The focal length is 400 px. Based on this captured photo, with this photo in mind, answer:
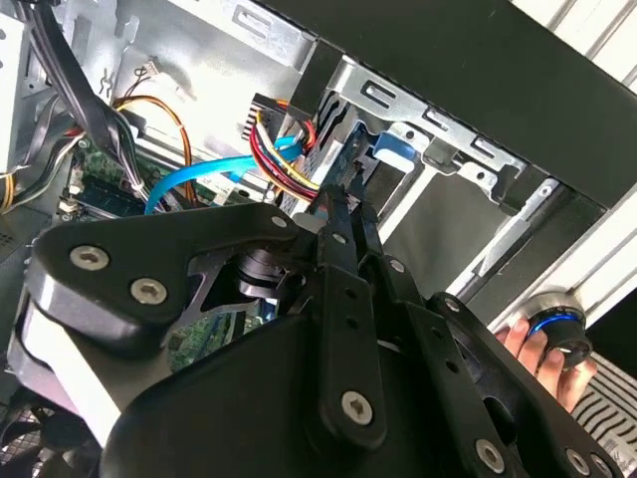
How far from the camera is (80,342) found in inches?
2.56

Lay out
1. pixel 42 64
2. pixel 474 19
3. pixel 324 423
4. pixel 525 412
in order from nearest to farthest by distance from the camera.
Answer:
pixel 324 423 < pixel 525 412 < pixel 474 19 < pixel 42 64

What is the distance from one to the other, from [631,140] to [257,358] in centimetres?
15.1

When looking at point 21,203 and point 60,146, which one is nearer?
point 60,146

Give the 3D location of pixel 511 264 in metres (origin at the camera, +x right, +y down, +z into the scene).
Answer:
(0.083, 0.012, 0.168)

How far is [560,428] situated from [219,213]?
0.305ft

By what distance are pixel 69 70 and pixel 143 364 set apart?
0.158 metres

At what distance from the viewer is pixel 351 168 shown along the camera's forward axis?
169 millimetres

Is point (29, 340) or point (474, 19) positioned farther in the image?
point (474, 19)

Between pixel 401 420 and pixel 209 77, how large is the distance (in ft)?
0.917

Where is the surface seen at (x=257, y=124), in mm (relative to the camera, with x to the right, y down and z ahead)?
(-25, -48, 170)

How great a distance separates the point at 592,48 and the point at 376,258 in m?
0.282

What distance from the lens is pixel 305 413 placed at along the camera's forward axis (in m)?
0.065

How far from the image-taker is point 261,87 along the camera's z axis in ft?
0.961

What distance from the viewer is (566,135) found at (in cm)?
13.8

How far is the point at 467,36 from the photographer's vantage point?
0.120 metres

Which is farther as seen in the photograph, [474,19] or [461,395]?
[474,19]

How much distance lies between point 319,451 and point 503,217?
6.56 inches

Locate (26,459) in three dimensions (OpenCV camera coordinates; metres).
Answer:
(-0.230, 0.177, 0.311)

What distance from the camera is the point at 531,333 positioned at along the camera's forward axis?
1.291 feet

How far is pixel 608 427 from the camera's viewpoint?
58.3 cm

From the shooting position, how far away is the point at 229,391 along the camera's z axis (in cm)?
6.3

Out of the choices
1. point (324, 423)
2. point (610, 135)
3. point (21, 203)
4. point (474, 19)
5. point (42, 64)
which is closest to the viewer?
point (324, 423)
